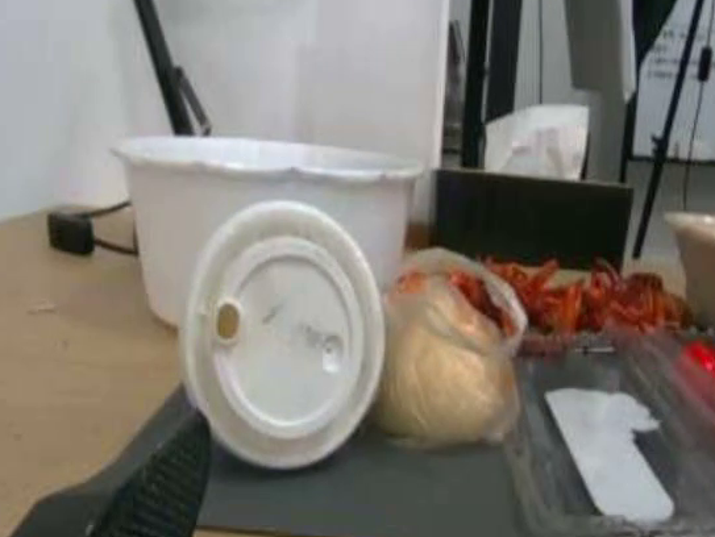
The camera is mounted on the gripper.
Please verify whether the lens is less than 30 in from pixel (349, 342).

yes

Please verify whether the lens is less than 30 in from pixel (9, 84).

no

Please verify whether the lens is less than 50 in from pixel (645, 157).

no

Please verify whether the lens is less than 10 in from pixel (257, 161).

no

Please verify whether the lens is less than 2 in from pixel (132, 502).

no

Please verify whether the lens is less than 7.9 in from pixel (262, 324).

no

